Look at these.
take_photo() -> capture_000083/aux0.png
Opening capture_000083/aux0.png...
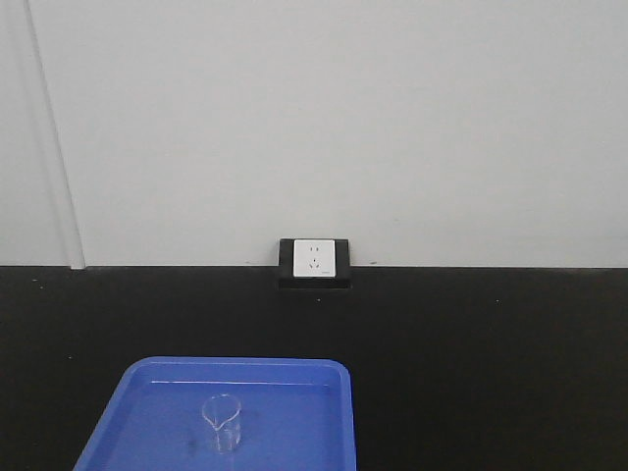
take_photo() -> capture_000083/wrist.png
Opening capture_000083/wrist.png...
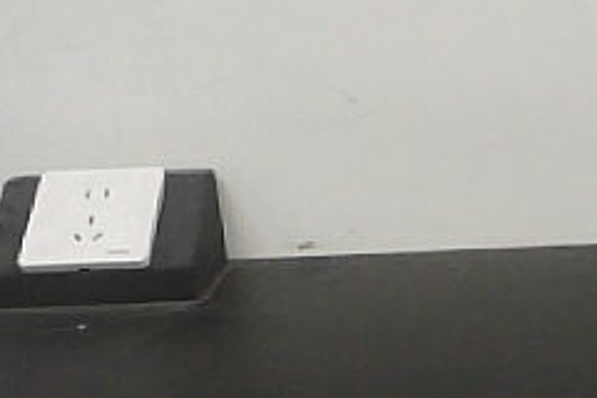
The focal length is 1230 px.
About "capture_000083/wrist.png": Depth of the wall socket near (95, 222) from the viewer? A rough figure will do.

about 83cm

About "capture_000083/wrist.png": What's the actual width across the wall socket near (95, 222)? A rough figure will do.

about 9cm

